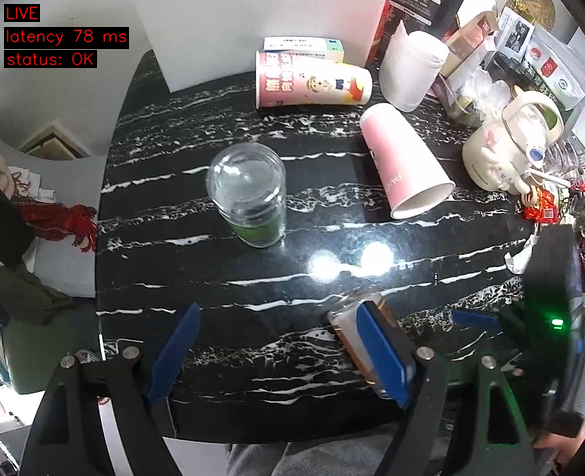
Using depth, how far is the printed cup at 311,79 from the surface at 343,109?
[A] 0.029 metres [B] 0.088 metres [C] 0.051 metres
B
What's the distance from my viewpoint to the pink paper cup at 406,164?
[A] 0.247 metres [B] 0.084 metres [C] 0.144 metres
A
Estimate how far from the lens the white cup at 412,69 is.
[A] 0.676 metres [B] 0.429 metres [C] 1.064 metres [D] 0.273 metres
D
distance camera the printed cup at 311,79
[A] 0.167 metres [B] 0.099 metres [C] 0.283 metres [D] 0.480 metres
C
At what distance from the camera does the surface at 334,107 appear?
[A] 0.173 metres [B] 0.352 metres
B
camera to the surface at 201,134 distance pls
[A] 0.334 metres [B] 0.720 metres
A
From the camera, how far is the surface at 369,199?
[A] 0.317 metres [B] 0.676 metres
A
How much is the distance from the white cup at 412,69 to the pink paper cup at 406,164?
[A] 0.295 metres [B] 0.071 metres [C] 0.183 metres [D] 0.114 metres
C
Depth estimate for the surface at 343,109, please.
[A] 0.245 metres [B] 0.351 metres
B
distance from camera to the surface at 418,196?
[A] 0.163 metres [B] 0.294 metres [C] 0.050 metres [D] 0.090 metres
B
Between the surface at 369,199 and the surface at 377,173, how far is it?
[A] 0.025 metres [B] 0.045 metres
B
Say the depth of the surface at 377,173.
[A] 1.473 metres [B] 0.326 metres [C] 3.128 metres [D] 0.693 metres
B
